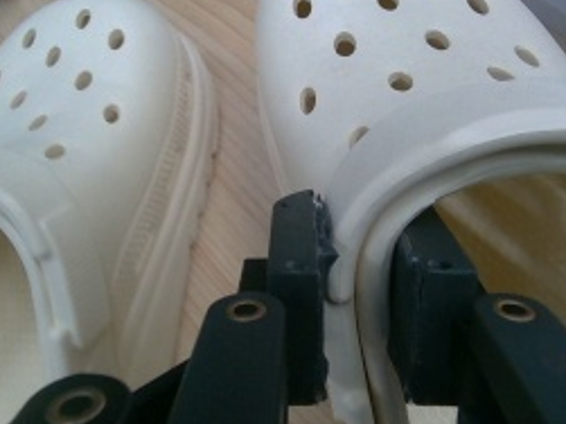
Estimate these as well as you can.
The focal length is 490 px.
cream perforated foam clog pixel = [506, 159]
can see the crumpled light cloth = 0.
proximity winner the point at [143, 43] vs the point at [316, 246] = The point at [316, 246].
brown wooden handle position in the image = No brown wooden handle in this image.
